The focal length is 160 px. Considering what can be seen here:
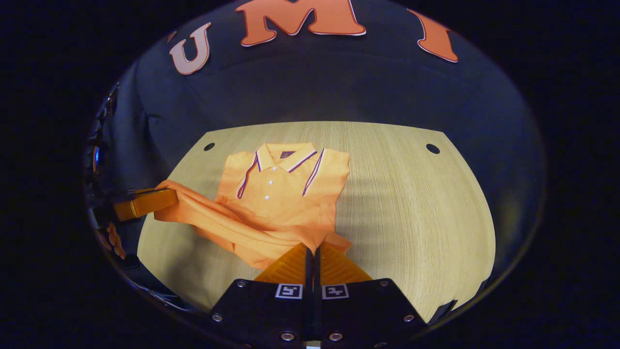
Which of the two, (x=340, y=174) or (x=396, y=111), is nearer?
(x=340, y=174)

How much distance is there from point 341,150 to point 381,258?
315 mm

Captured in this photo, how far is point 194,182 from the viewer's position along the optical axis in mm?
393

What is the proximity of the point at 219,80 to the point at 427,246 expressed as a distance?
808mm

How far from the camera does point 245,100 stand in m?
0.48

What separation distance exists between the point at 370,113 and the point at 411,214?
40.9 centimetres

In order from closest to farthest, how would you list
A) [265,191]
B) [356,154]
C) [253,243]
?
[253,243], [265,191], [356,154]

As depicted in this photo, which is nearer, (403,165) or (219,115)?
(403,165)

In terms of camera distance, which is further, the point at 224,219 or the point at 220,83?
the point at 220,83

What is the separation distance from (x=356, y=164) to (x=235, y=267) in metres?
0.37

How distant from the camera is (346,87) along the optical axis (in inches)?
15.80

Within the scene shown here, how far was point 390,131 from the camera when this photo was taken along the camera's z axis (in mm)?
469

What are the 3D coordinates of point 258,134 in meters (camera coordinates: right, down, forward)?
(-0.195, -0.187, 0.531)

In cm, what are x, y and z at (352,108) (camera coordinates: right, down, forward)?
(14.5, -27.3, 47.3)

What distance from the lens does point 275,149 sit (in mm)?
445

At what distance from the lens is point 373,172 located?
0.35m

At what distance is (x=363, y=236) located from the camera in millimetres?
244

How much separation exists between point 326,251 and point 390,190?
0.25 meters

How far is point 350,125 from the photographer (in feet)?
1.66

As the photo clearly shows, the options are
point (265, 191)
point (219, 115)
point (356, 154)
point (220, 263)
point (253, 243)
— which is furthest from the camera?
point (219, 115)

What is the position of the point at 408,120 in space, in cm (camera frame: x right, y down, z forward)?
(36.5, -24.5, 46.1)

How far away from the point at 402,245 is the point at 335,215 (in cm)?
14.5

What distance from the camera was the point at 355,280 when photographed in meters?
0.08
